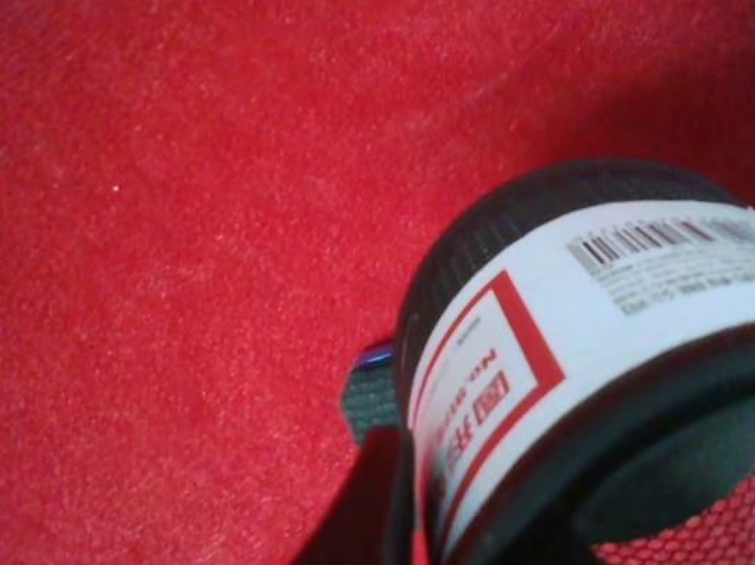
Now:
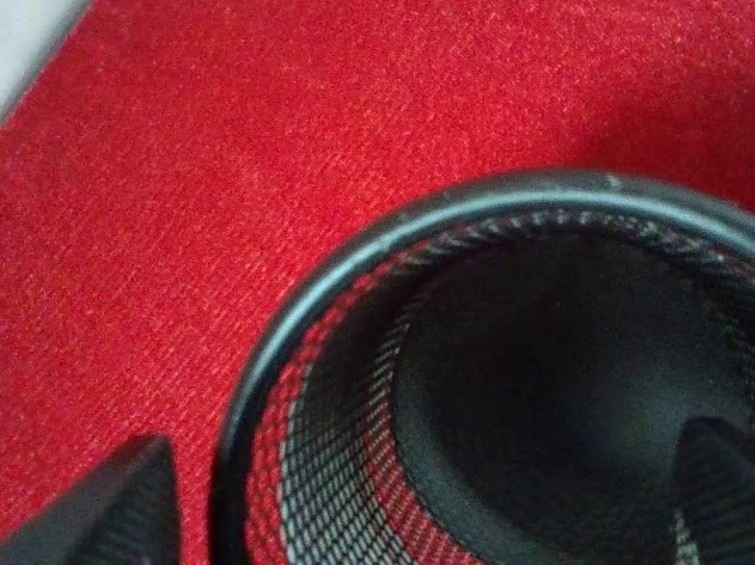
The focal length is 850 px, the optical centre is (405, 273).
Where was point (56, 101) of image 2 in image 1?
out of view
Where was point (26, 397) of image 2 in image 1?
out of view
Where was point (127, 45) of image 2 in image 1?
out of view
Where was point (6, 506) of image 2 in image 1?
out of view
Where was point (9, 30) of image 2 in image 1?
out of view
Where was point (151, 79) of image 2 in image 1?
out of view
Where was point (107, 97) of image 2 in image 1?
out of view
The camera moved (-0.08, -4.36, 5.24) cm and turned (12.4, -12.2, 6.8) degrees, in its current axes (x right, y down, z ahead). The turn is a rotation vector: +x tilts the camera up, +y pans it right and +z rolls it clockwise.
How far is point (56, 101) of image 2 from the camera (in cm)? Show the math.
Same point in image 1: out of view, so can't triangulate
Depth by eye ≈ 20.2 cm
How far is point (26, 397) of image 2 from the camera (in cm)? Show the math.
Same point in image 1: out of view, so can't triangulate
Depth by eye ≈ 20.7 cm
